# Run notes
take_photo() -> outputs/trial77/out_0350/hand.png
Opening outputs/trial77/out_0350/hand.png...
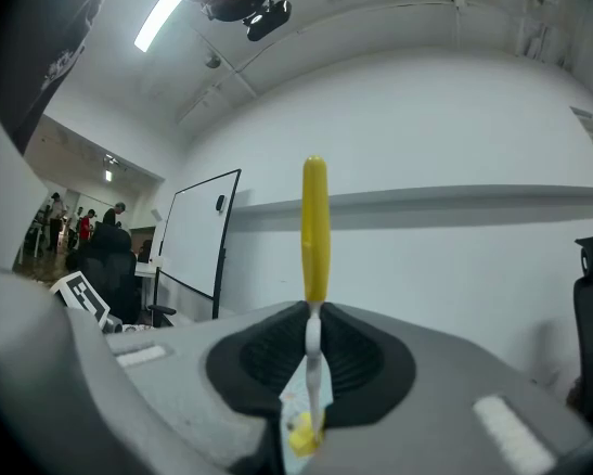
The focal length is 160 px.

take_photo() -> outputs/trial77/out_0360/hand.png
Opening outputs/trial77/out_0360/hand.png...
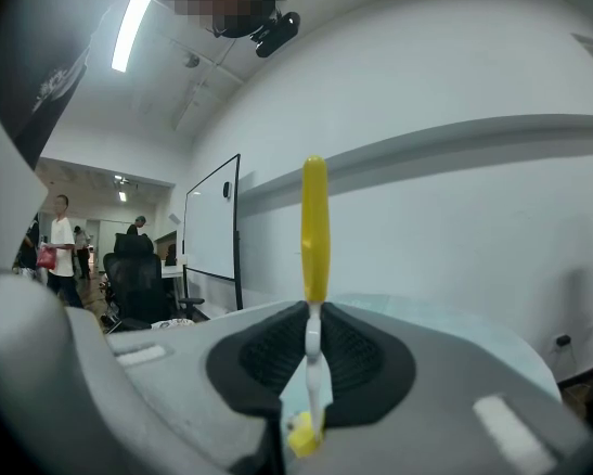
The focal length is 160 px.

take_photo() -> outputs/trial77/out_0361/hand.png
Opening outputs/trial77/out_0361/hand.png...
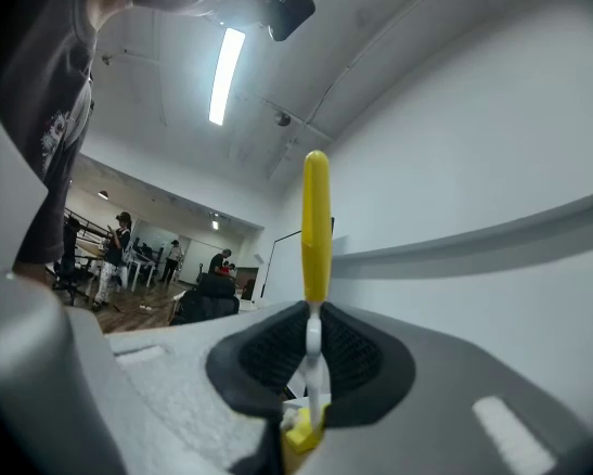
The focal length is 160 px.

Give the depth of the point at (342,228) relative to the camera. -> 1.38 metres
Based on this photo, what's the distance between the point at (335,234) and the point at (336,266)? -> 0.34 metres
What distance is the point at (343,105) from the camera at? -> 1.54 metres
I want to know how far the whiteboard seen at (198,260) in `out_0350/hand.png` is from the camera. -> 1.23 metres
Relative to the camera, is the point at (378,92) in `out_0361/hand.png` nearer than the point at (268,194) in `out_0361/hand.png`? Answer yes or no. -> yes
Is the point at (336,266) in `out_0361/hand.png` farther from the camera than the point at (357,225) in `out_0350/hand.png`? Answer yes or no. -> yes
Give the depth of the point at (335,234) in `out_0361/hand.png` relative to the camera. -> 1.45 metres
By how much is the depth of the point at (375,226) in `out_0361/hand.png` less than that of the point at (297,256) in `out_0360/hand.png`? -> 0.16 metres
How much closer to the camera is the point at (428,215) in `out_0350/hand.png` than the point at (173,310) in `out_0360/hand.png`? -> 1.79 metres
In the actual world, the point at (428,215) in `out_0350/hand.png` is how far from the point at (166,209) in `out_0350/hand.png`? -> 3.37 metres
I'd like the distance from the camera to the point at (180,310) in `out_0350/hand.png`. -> 1.91 metres
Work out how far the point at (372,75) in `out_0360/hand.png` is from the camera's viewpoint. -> 0.66 metres
